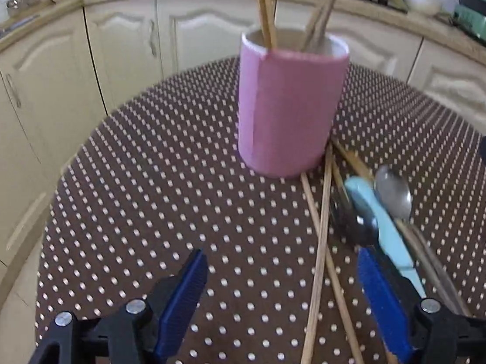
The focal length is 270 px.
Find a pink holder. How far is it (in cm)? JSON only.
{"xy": [290, 92], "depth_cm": 17.1}
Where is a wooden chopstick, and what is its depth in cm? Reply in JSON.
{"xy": [307, 353], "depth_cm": 13.5}
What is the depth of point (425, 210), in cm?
22.7
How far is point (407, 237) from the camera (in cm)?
19.7
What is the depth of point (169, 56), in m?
0.81
